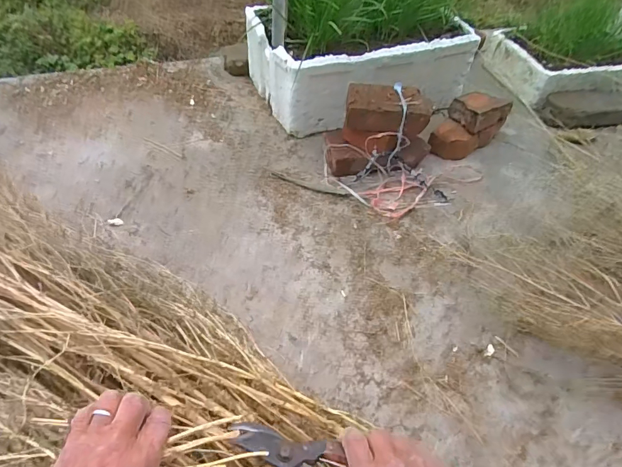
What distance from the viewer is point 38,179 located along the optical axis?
86.9 cm

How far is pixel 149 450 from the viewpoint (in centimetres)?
29.8

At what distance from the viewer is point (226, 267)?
75.5 cm

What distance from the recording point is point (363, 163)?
0.93m

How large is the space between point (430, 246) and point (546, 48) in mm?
736

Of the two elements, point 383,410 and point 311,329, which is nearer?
point 383,410

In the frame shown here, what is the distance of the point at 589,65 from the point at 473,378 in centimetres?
96.4

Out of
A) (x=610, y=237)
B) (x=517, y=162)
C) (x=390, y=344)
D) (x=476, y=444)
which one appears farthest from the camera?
(x=517, y=162)

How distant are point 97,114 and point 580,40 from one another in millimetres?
1272

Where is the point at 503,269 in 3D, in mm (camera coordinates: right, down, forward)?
(340, 64, 756)

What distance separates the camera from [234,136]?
103.0 cm

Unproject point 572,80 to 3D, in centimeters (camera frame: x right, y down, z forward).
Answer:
(69.9, -41.0, 115.2)

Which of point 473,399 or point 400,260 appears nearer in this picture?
point 473,399

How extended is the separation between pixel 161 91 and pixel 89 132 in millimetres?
242

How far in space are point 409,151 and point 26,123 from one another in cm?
94.1

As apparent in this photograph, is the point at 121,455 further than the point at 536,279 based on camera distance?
No

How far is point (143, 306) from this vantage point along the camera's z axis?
454 mm

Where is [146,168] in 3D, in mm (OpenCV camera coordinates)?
(-372, -147, 922)

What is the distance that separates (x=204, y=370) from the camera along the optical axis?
428 mm

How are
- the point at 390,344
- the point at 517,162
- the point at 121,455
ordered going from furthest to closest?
the point at 517,162 > the point at 390,344 > the point at 121,455

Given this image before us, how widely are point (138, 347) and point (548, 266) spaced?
675 mm

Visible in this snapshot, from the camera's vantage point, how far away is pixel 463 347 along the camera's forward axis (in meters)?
0.67

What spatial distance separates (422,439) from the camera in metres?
0.57
